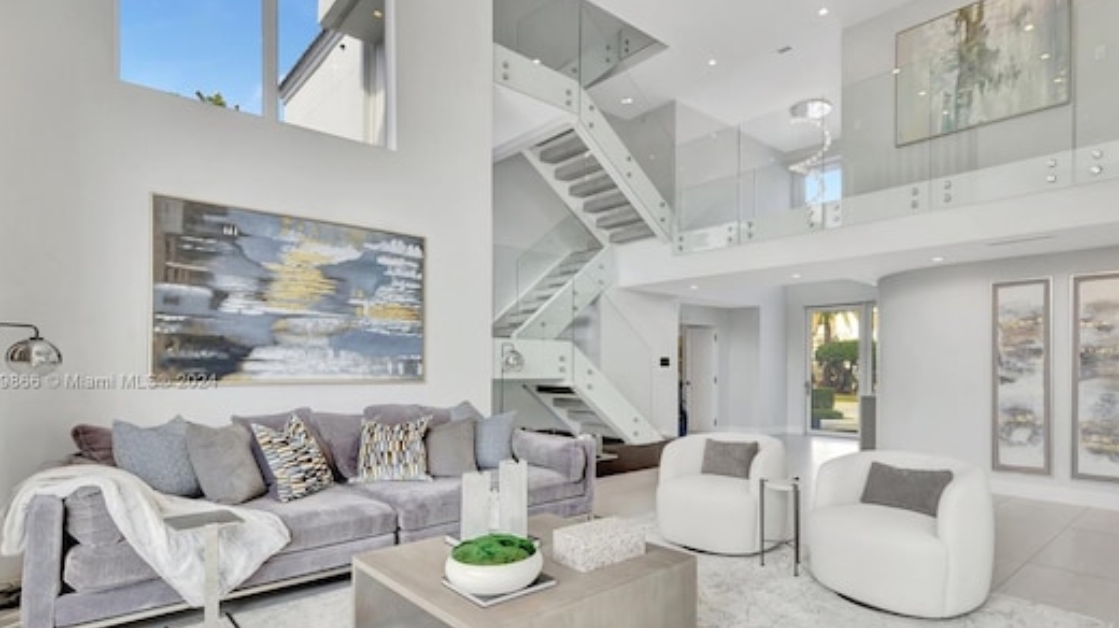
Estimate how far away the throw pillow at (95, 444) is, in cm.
337.3
